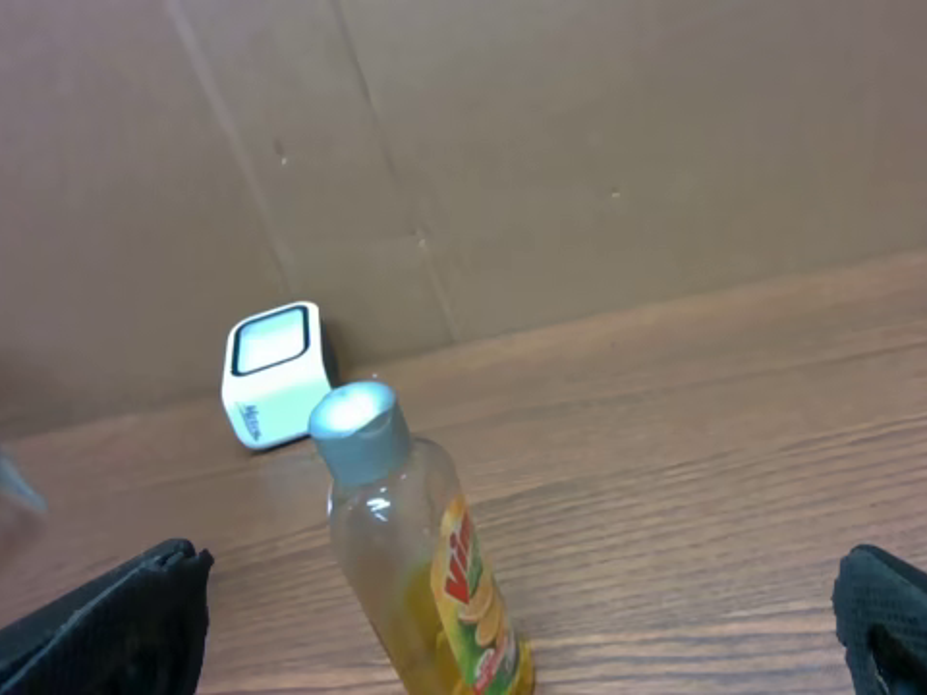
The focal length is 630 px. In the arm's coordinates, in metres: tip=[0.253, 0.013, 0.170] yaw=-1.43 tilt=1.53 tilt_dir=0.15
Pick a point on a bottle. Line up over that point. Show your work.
Bottle: pixel (416, 568)
Going straight down, the gripper lands: below the picture
Error right in the picture ≈ -0.066 m
Error up in the picture ≈ 0.093 m
Picture right, in the arm's axes = (cos(yaw), sin(yaw)) = (cos(-1.43), sin(-1.43)) = (0.140, -0.990)
Picture up, in the arm's axes = (-sin(yaw), cos(yaw)) = (0.990, 0.140)
Move = error right × picture right + error up × picture up = -0.066 × (0.140, -0.990) + 0.093 × (0.990, 0.140) = (0.083, 0.078) m
Goal = tip + move = (0.253, 0.013) + (0.083, 0.078) = (0.336, 0.091) m
Distance to move = √(0.083² + 0.078²) = 0.114 m
Lined up to begin with (within 0.02 m)? 0.114 ≥ 0.02, so no
